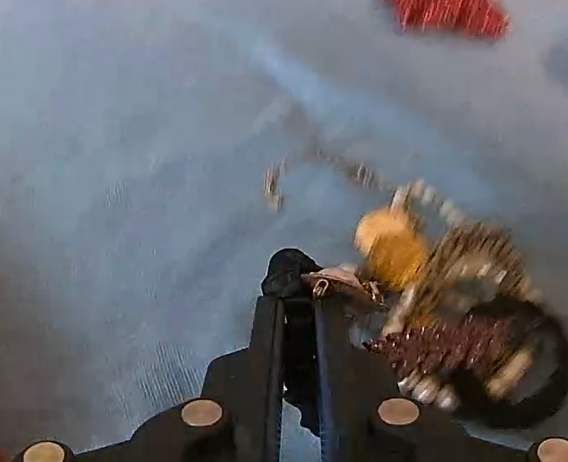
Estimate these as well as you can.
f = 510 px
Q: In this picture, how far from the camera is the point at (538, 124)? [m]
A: About 0.286 meters.
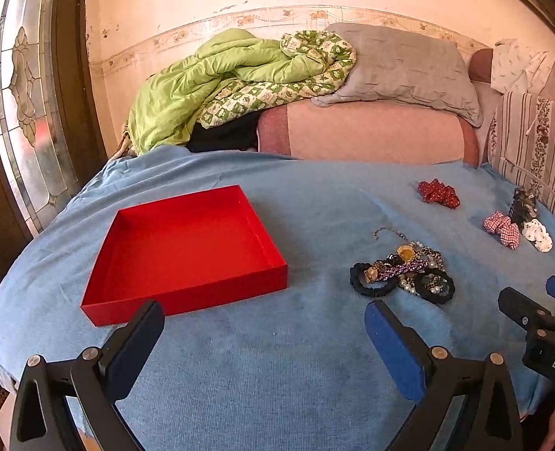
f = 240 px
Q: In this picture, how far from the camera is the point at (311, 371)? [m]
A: About 0.171 meters.
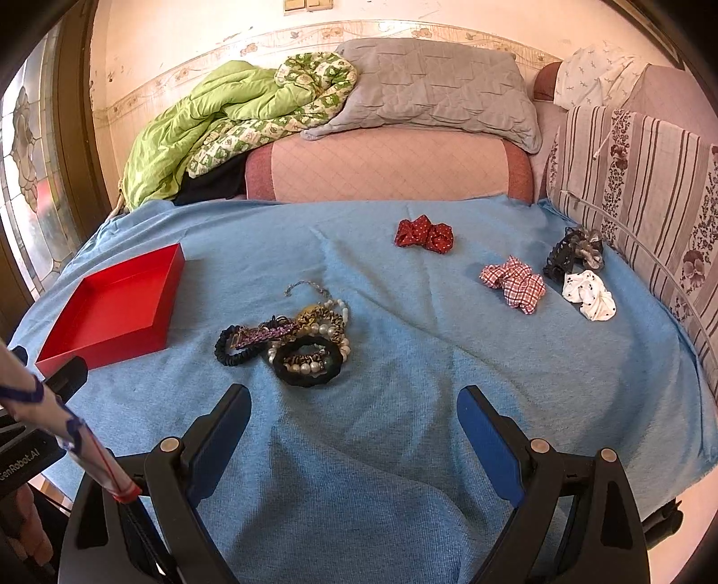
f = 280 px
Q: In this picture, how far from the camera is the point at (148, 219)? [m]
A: About 0.540 meters.
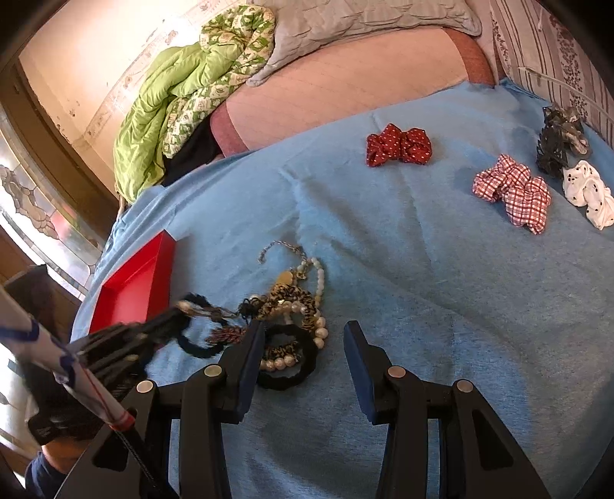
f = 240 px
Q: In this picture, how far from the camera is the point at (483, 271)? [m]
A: About 0.145 meters.
